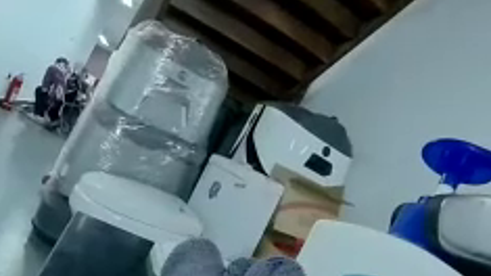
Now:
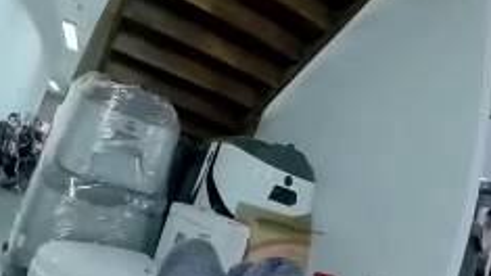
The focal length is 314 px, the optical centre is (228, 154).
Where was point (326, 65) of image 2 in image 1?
[379, 47]
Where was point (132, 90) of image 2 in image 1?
[188, 42]
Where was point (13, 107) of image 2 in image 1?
[64, 54]
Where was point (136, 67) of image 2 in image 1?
[191, 25]
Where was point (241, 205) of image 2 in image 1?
[277, 167]
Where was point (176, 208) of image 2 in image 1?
[215, 159]
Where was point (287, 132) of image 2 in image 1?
[331, 105]
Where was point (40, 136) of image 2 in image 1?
[86, 87]
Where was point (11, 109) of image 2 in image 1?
[62, 55]
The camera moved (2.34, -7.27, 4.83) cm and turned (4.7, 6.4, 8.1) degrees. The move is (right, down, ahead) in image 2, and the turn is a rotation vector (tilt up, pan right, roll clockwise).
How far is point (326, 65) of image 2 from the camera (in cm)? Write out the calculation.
Same point in image 1: (379, 47)
Lens distortion: too large to triangulate
Depth ≈ 205.1 cm
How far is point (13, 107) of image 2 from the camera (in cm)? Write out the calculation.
Same point in image 1: (64, 54)
Lens distortion: too large to triangulate
Depth ≈ 377.4 cm
